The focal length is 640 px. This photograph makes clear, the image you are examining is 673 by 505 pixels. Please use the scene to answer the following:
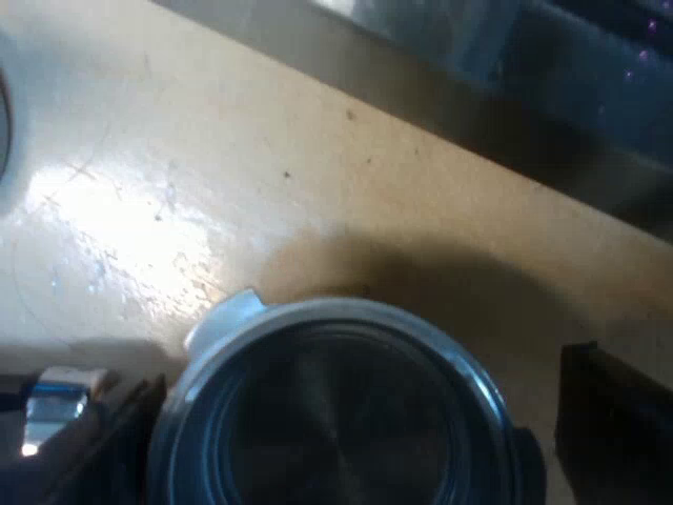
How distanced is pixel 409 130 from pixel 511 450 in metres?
0.066

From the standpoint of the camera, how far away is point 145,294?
0.468 feet

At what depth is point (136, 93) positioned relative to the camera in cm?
13.5

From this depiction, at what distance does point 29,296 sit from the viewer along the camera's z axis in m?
0.144

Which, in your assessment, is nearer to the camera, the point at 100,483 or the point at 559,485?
the point at 100,483

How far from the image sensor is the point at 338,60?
13.2 centimetres

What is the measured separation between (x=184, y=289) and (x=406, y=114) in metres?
0.061

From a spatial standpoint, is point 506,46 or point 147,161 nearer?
point 506,46

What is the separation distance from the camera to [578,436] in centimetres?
10.3

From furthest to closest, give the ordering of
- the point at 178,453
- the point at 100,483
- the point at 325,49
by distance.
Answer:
the point at 325,49 > the point at 178,453 > the point at 100,483

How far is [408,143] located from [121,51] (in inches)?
2.46

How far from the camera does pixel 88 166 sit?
0.455ft

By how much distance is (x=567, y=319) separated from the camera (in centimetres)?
13.8

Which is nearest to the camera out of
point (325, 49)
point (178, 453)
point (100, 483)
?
point (100, 483)

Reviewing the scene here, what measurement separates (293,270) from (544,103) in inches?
2.82

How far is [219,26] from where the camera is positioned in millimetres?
132

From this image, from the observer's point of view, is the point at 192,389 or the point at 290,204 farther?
the point at 290,204

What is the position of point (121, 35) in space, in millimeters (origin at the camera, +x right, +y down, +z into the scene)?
(-46, -47, 134)

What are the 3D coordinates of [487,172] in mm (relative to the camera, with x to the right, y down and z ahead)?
(29, -19, 134)

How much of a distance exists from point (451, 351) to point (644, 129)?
51mm

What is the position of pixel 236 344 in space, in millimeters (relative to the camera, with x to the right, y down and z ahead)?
(-19, 14, 110)

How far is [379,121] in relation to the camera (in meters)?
0.134
